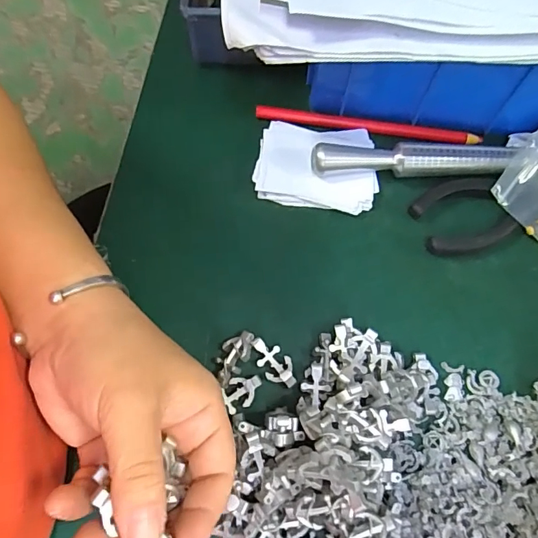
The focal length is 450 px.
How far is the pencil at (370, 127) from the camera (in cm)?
33.5
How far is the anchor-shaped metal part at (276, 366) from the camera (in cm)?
27.4
